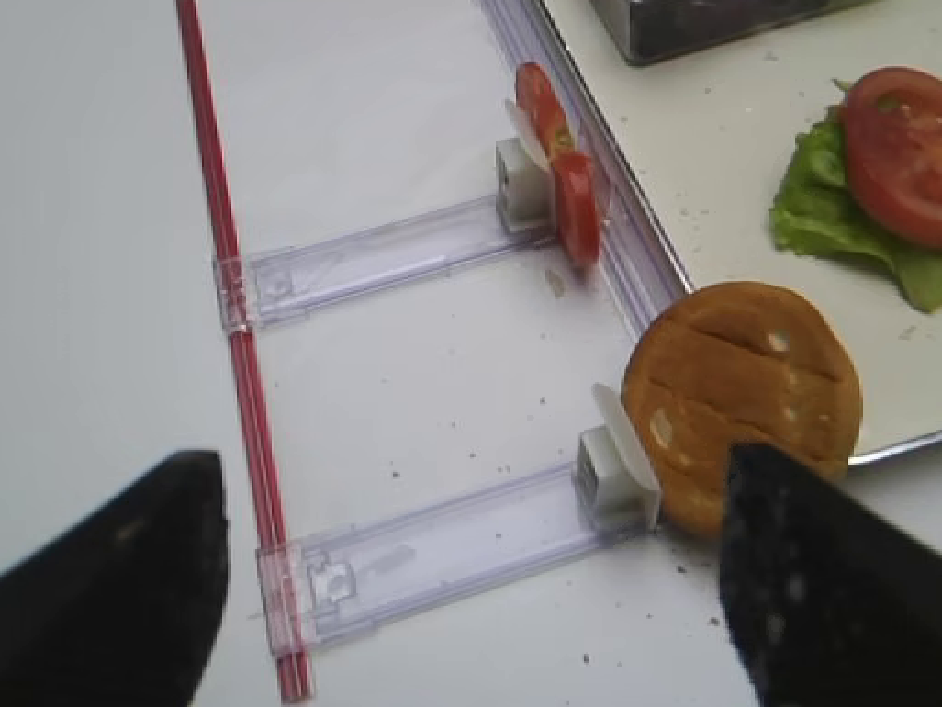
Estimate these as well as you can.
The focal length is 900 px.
Operator: How far are you from the tomato slice @ (920, 173)? Measure from the fingertips. (Unit: mm) A rough figure will do.
Robot: 310 mm
Operator: Tell me the sideways distance I'd have to cover to line up with the green lettuce leaf @ (816, 215). (Unit: mm) A rough figure will do.
Robot: 149 mm right
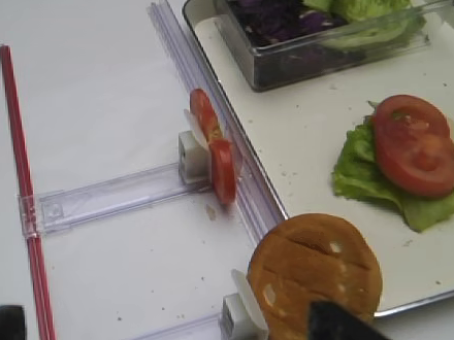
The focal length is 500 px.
Operator: How far are you from the tomato slice @ (417, 155)? Measure from the fingertips. (Unit: mm) A rough figure will do.
Robot: 310 mm
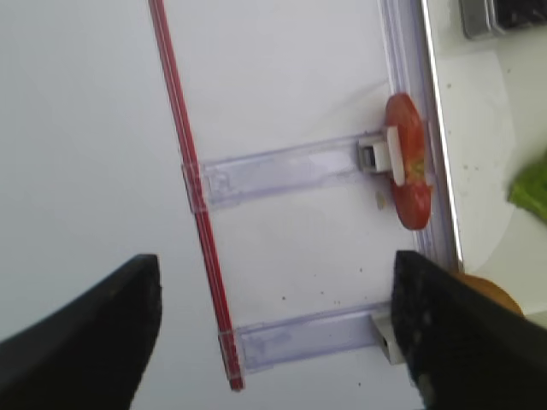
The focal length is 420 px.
Operator: How far are you from the tomato slice @ (411, 196)? Measure from the fingertips. (Unit: mm) A rough figure will do.
Robot: 174 mm
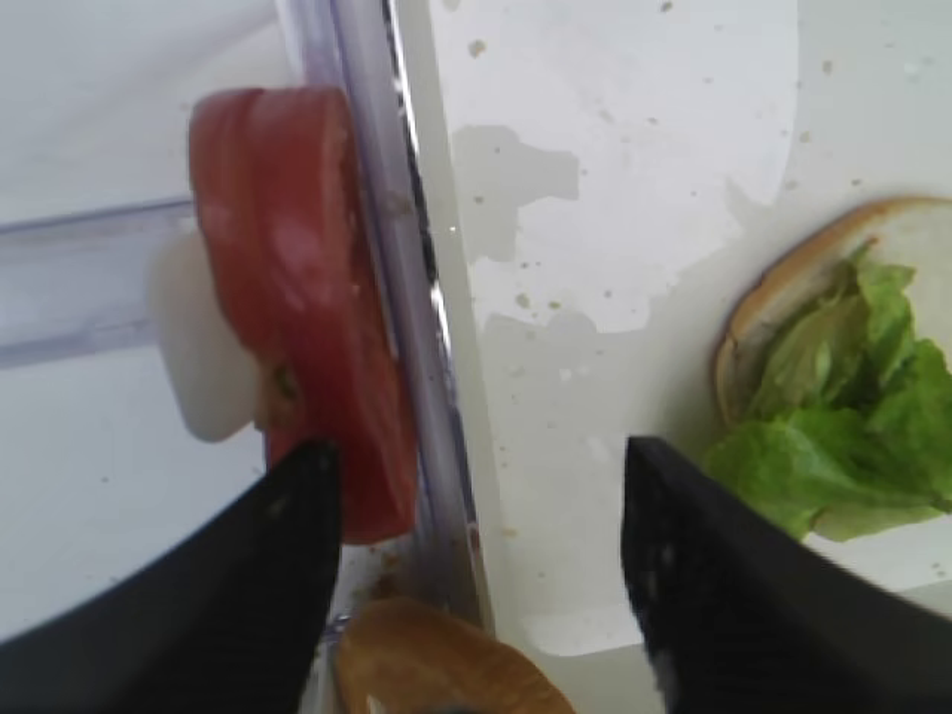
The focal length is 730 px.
Operator: How far are you from the tomato slice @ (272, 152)? Measure from the fingertips. (Unit: mm) A rough figure will do.
Robot: 65 mm
